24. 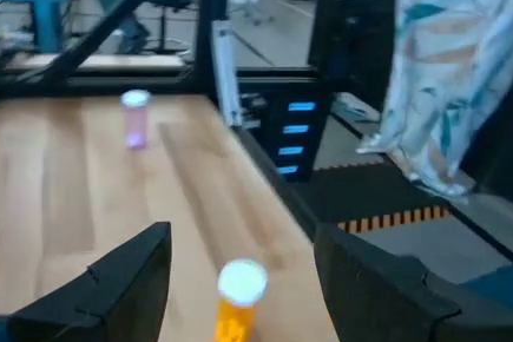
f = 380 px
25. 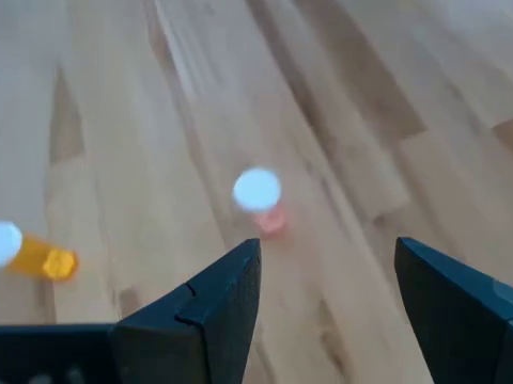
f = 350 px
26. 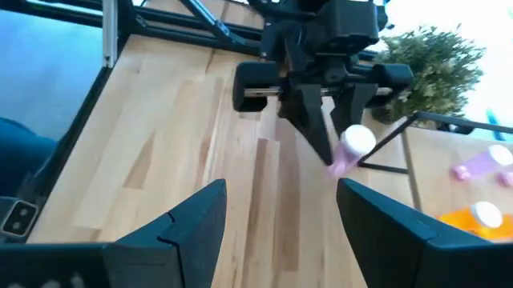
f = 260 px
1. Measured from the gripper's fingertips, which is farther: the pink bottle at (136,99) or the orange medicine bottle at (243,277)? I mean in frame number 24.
the pink bottle
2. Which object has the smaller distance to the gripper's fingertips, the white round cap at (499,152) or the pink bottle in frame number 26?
the pink bottle
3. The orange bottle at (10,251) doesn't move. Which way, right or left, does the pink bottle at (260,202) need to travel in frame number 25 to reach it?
left
